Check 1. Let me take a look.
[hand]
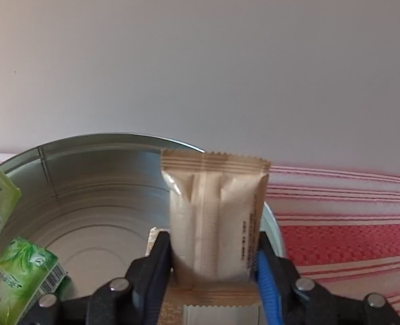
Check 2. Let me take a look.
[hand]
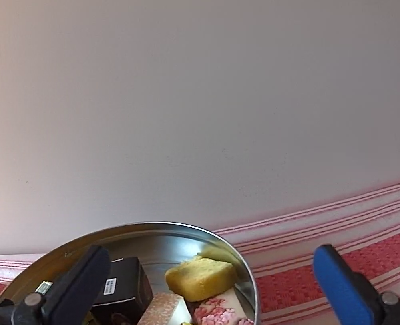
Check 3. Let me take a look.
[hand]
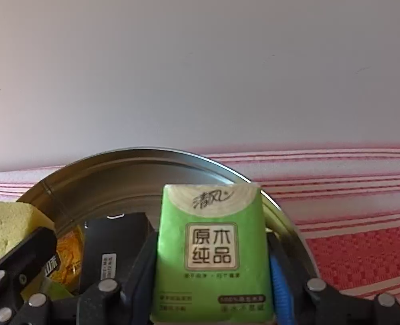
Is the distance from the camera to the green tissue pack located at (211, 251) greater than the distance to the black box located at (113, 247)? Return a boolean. false
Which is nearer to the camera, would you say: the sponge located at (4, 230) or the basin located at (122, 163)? the sponge
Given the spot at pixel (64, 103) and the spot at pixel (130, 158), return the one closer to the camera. the spot at pixel (130, 158)
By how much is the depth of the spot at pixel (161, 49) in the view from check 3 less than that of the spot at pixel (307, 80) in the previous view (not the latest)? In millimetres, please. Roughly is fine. 84 mm
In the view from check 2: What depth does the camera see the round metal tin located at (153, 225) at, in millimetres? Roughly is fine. 273 mm
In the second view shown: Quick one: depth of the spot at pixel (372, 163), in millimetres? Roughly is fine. 326 mm
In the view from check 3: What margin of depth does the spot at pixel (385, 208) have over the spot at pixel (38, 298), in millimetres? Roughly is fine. 137 mm
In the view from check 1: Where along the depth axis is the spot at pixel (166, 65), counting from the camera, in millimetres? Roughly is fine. 273 mm
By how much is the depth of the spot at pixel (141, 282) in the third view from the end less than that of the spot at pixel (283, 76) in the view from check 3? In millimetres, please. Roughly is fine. 149 mm
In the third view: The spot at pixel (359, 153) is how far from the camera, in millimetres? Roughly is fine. 263 mm
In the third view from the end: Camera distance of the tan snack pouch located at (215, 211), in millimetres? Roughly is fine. 99 mm
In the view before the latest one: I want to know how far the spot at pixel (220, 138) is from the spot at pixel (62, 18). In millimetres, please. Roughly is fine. 293 mm
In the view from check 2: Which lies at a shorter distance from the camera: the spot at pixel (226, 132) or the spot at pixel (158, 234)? the spot at pixel (158, 234)
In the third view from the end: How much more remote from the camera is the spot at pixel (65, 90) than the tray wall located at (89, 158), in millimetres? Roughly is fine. 46 mm
